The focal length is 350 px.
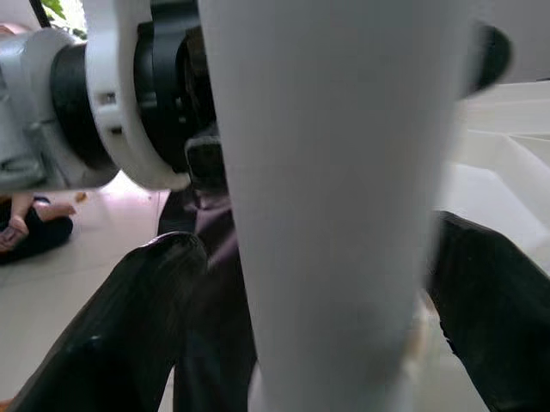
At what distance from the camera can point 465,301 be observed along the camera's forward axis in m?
0.07

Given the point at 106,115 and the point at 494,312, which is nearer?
the point at 494,312

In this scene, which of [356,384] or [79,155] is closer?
[356,384]

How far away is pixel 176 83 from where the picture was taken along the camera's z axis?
96 mm

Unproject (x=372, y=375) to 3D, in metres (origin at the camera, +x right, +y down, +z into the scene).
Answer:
(0.023, 0.041, 0.081)

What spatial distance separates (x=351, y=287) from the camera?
0.07 meters

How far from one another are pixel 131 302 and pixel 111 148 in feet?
0.20

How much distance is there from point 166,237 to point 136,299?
0.03 meters

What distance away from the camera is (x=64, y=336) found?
64 mm

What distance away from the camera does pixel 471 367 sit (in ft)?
0.23

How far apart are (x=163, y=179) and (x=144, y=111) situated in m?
0.02

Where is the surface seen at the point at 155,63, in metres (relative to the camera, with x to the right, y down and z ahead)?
(-0.034, -0.038, 0.096)

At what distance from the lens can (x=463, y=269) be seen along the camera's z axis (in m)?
0.07

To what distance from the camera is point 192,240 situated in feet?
0.30

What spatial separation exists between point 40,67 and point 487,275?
13.1cm

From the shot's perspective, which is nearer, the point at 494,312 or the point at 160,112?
the point at 494,312

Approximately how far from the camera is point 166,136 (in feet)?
0.34

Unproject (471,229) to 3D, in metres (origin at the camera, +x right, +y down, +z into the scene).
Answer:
(0.044, 0.006, 0.077)

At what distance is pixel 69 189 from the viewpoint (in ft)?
0.39
